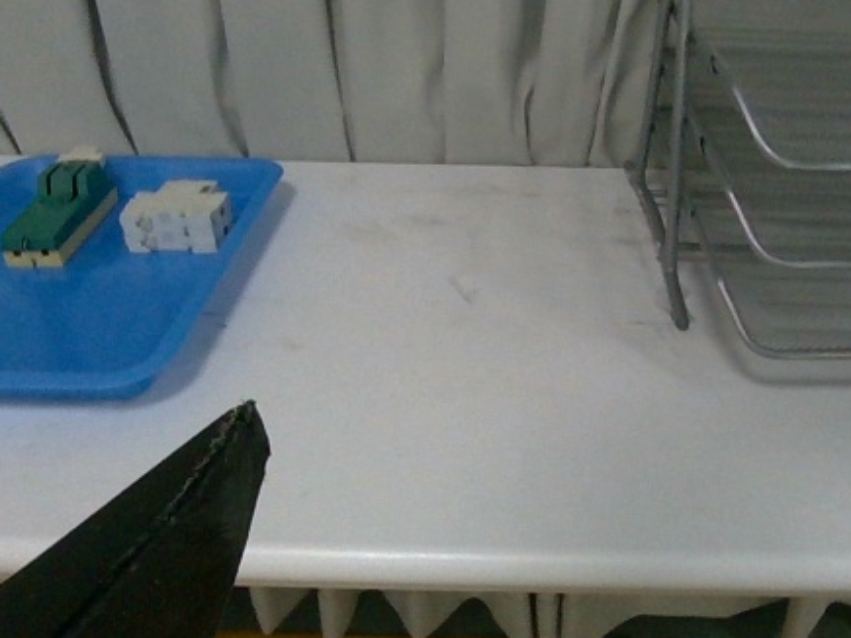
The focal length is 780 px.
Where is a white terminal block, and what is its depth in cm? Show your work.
Location: (179, 216)
Endpoints: (120, 217), (231, 217)
Size in pixels = 231 - 120 = 111 px
True size ≈ 8.5 cm
Distance = focal length × true size / size in pixels = 780 × 8.5 / 111 = 59.7 cm
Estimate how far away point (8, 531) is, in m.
0.399
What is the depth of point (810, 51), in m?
0.673
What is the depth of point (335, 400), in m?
0.488
